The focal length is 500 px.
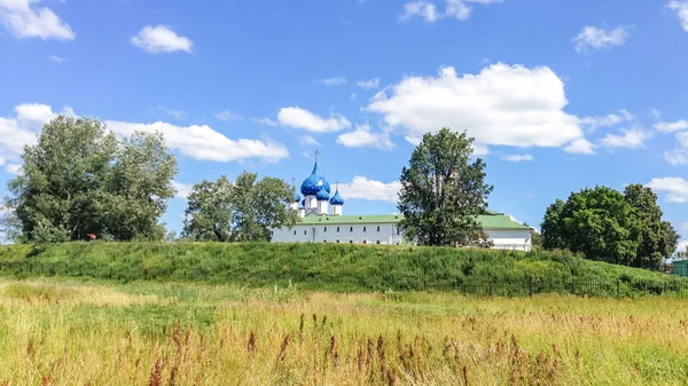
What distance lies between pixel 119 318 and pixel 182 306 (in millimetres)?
2599

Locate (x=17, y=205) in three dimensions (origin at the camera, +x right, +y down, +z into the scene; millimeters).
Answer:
(-31726, 1227, 48156)

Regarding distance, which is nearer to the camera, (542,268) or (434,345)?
(434,345)

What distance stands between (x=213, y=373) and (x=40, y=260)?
39.1 meters

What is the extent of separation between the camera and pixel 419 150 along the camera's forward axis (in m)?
49.8

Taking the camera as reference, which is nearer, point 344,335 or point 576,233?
point 344,335

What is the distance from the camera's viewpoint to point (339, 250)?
34.0 metres

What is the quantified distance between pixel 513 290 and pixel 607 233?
35.8m

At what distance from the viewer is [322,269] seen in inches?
1237

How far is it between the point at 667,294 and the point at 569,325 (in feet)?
66.4

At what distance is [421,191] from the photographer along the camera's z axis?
4853 centimetres

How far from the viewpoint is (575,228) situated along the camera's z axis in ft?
188

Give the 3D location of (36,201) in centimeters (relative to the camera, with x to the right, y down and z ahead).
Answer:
(-2899, 76, 4662)

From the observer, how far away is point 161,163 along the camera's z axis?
5031 cm

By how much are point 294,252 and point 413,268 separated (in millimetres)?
8586

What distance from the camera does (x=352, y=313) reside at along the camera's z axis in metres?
10.8

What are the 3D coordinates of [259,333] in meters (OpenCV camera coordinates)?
(-1.20, 2.01, 7.06)

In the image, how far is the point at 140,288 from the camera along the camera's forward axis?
2453 centimetres

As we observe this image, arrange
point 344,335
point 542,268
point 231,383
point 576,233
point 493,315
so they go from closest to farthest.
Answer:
point 231,383, point 344,335, point 493,315, point 542,268, point 576,233

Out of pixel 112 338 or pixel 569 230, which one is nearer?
pixel 112 338

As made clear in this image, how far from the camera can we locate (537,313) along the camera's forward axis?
1284 cm

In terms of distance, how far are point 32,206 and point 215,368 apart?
166 ft

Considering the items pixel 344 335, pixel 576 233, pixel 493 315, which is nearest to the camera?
pixel 344 335
